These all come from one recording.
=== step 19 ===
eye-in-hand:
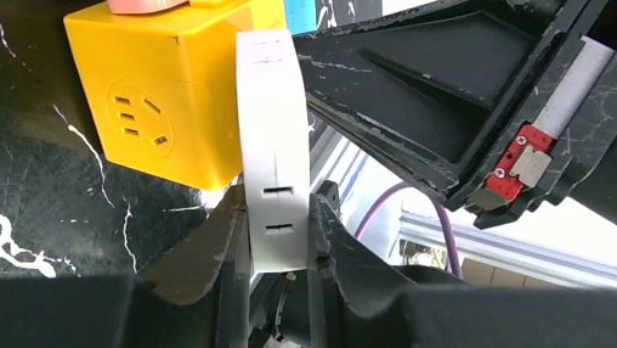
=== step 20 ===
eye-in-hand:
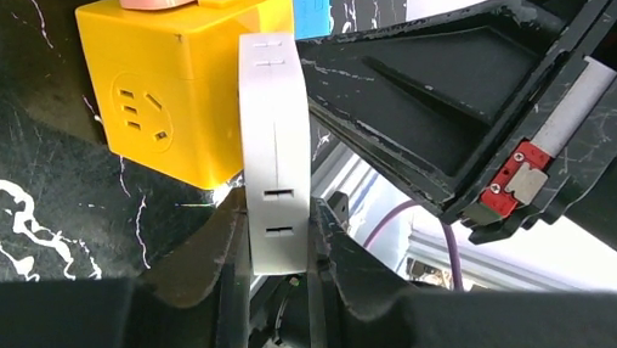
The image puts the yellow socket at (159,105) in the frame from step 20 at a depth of 16 cm.
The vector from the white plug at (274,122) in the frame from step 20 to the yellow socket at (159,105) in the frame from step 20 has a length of 6 cm.
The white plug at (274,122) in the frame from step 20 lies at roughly 12 cm from the camera.
